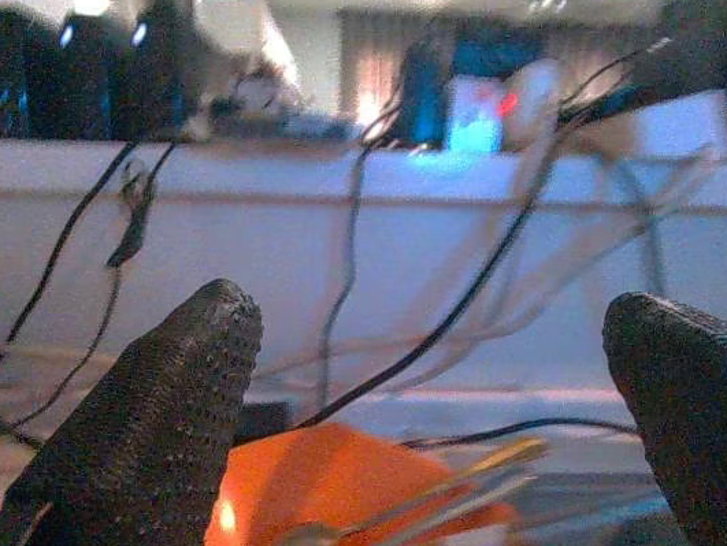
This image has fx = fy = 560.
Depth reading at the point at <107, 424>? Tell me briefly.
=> About 0.065 m.
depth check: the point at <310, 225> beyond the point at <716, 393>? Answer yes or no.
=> Yes.
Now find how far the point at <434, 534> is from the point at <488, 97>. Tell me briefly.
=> Approximately 0.344 m.
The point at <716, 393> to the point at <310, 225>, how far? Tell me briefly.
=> The distance is about 0.366 m.
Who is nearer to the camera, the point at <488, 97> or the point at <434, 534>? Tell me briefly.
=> The point at <434, 534> is nearer.
